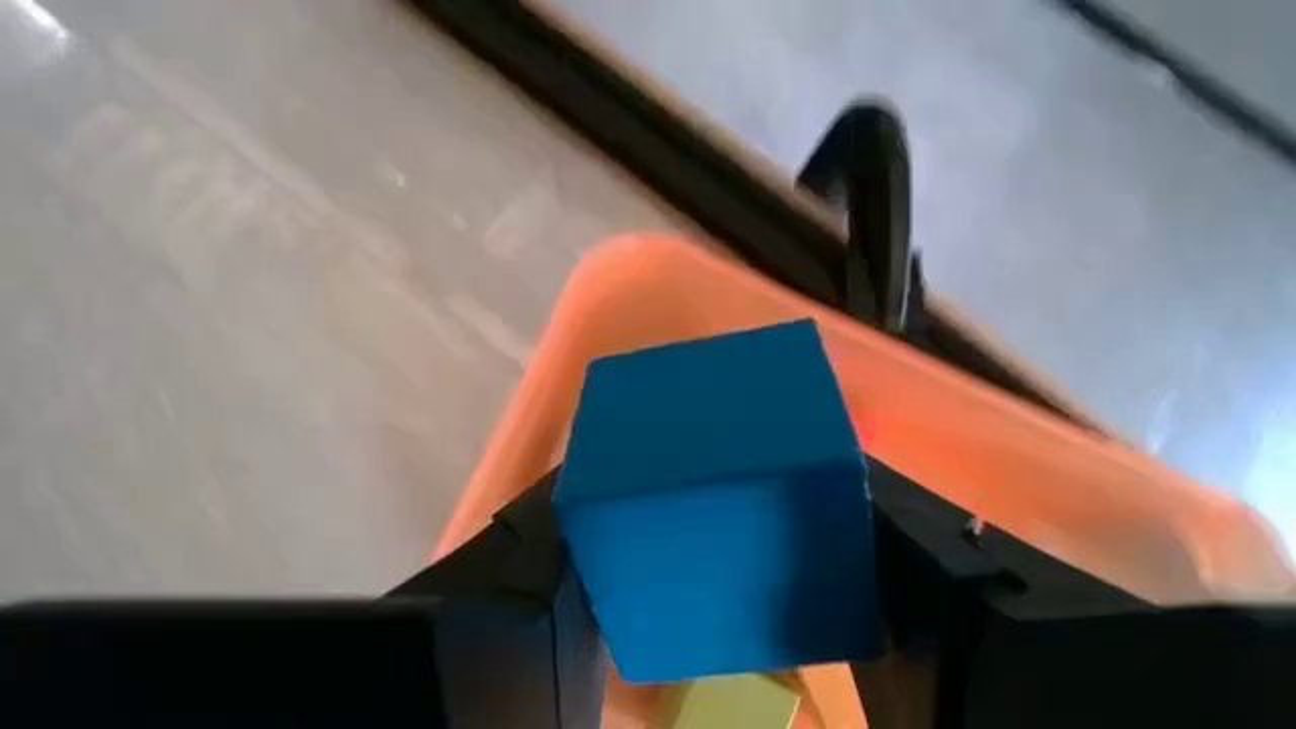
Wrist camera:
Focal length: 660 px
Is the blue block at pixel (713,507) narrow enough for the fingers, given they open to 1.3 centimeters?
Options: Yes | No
No
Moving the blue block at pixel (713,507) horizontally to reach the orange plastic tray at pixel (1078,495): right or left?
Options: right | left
right
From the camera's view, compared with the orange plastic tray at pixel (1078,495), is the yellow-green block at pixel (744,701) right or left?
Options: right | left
left
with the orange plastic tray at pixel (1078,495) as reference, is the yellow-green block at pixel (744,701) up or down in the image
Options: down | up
down
